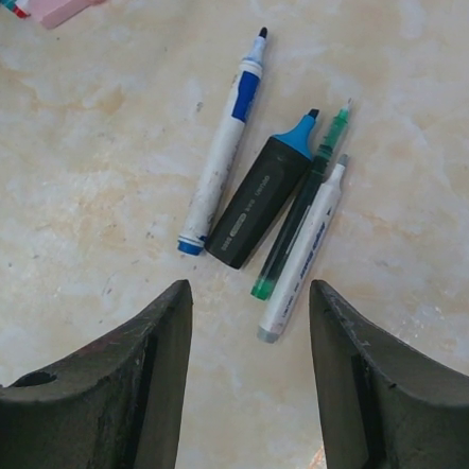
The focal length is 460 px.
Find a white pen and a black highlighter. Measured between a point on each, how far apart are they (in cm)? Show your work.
White pen: pixel (320, 213), depth: about 25.0 cm
Black highlighter: pixel (280, 167), depth: about 25.1 cm
Difference in the image plane: about 3.4 cm
Depth difference = 25.1 - 25.0 = 0.1 cm
Total distance = sqrt(difference in the image plane^2 + depth difference^2) = sqrt(3.4^2 + 0.1^2) = 3.4 cm
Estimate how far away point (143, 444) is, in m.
0.082
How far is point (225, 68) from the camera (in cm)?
27.9
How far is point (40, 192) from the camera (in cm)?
28.7
